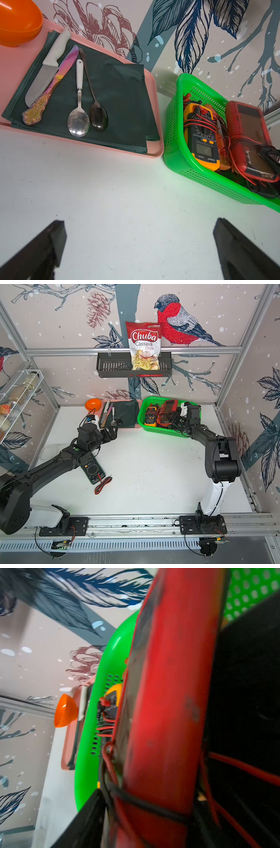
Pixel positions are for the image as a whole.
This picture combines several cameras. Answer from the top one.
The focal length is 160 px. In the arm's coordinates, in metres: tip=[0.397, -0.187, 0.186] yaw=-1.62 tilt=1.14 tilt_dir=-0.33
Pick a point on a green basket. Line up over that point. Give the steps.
Green basket: pixel (173, 155)
Going straight down, the gripper lands at: (76, 239)
Offset right in the image ~ 0.152 m
Offset up in the image ~ 0.140 m
Image right, in the arm's axes = (cos(yaw), sin(yaw)) = (cos(-1.62), sin(-1.62)) = (-0.049, -0.999)
Image up, in the arm's axes = (-sin(yaw), cos(yaw)) = (0.999, -0.049)
Move = offset right * image right + offset up * image up = 0.152 * (-0.049, -0.999) + 0.140 * (0.999, -0.049) = (0.132, -0.159) m
New position = tip + move = (0.397, -0.187) + (0.132, -0.159) = (0.529, -0.346) m
Length of the move = sqrt(0.132**2 + (-0.159)**2) = 0.207 m
Lined up already (within 0.02 m)? 0.207 >= 0.02, so no
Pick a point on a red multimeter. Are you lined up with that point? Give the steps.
Red multimeter: pixel (247, 135)
Going straight down, the gripper lands at: (76, 239)
Offset right in the image ~ 0.292 m
Offset up in the image ~ 0.184 m
Image right, in the arm's axes = (cos(yaw), sin(yaw)) = (cos(-1.62), sin(-1.62)) = (-0.049, -0.999)
Image up, in the arm's axes = (-sin(yaw), cos(yaw)) = (0.999, -0.049)
Move = offset right * image right + offset up * image up = 0.292 * (-0.049, -0.999) + 0.184 * (0.999, -0.049) = (0.170, -0.301) m
New position = tip + move = (0.397, -0.187) + (0.170, -0.301) = (0.567, -0.488) m
Length of the move = sqrt(0.170**2 + (-0.301)**2) = 0.346 m
Lined up (within 0.02 m)? 0.346 >= 0.02, so no
